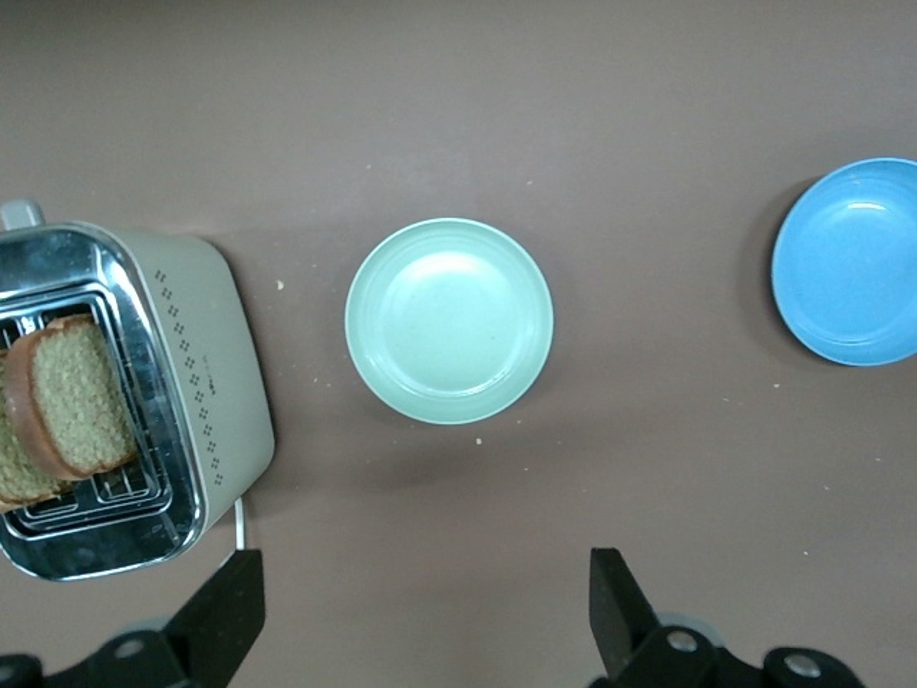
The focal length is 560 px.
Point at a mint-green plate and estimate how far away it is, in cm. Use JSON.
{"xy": [449, 321], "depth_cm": 55.2}
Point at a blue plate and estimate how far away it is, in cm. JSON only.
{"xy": [853, 261], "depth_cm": 54.4}
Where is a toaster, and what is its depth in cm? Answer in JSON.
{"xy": [215, 387], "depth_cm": 44.5}
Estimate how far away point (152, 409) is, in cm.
38.4
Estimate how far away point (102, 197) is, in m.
0.536
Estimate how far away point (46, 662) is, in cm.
60.8
